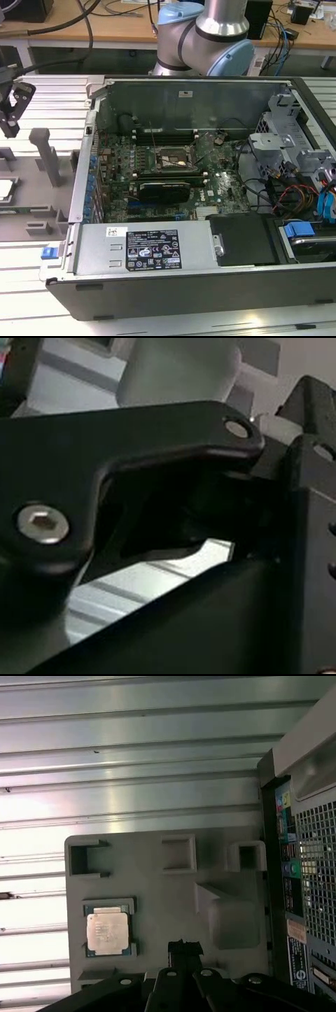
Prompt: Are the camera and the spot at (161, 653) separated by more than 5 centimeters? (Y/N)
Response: Y

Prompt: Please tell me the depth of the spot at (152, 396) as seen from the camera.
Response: 16.4 centimeters

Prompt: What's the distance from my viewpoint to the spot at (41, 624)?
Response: 7.7 centimeters

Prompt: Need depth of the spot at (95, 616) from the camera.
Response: 45.7 centimeters

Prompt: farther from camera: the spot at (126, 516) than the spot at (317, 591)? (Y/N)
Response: Y

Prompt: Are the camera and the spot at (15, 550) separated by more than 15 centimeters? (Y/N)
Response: N

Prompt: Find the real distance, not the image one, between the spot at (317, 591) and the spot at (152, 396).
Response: 10.1 centimeters

